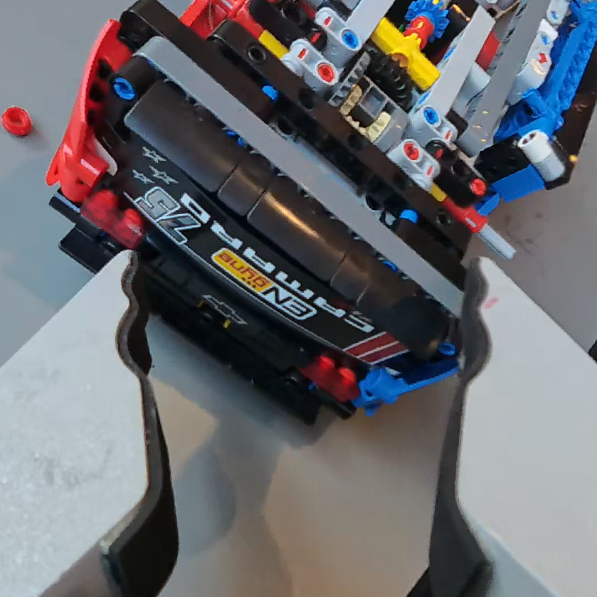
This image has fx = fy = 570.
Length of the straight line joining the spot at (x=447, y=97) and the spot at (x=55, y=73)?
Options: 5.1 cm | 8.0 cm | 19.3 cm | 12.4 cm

12.4 cm

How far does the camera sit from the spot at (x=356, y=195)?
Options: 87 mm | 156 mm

156 mm

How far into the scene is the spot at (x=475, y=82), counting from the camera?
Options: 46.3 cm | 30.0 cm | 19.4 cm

19.4 cm

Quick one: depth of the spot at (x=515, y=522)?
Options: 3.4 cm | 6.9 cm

6.9 cm

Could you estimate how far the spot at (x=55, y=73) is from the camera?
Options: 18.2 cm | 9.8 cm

18.2 cm

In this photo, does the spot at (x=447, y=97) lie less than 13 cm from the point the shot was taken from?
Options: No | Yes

No

